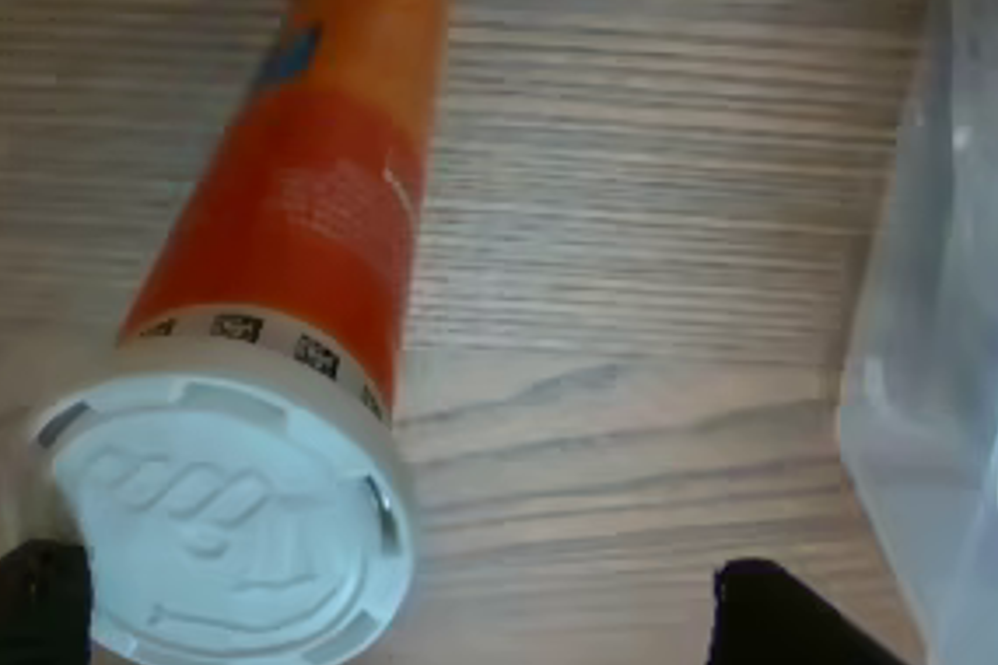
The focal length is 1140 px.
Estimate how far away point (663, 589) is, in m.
0.291
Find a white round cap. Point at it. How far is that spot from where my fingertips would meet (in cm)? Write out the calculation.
Where the fingertips would meet: pixel (385, 602), depth ≈ 9.5 cm
White round cap: pixel (225, 463), depth ≈ 8.9 cm
Ahead = object depth - fingertip depth = 8.9 - 9.5 = -0.6 cm
Right of the fingertips ≈ -1.2 cm
Down from the fingertips ≈ -1.3 cm
Total distance = √(ahead² + right² + down²) = √((-0.6)² + (-1.2)² + (-1.3)²) = 1.9 cm
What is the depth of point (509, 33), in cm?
21.5
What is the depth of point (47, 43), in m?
0.214
